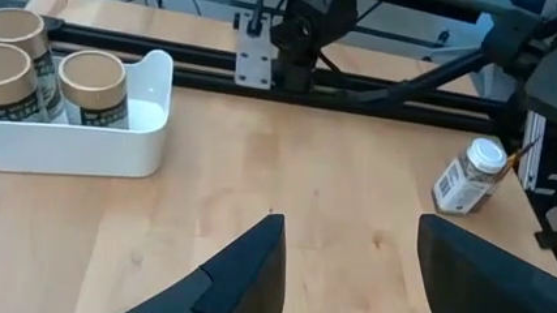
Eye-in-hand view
Input: If someone blew on the white tray located at (x=31, y=148) from the side facing away from the middle of the photo, which way would it drift in the image, left or right?
Output: Right.
Input: Stitching this image onto the right end of a panorama, would the white tray located at (x=31, y=148) sit nearer the stitch line than the far edge?
Output: Yes.
Input: Looking through the wrist camera, on which side of the gripper would you not find the white-capped jar located at (x=472, y=172): right or left?
Output: Left.
